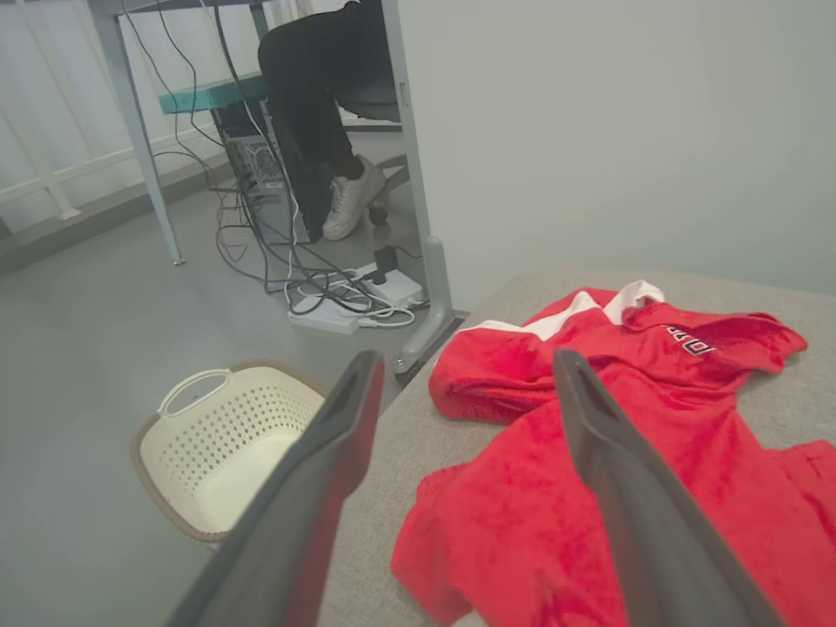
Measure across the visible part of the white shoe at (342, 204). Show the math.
Physical span ≈ 29.1 cm
Edge pixels: (324, 231), (373, 163)
Span in pixels = √((373 − 324)² + (231 − 163)²) = 84 px
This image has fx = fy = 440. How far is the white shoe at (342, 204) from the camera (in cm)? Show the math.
Depth = focal length × physical span ÷ span in pixels = 440 × 29.1 ÷ 84 = 152.4 cm
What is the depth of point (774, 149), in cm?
53.2
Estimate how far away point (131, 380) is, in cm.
105.6
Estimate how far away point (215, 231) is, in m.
1.676
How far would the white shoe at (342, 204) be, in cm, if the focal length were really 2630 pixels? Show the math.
Depth = focal length × physical span ÷ span in pixels = 2630 × 29.1 ÷ 84 = 911.1 cm
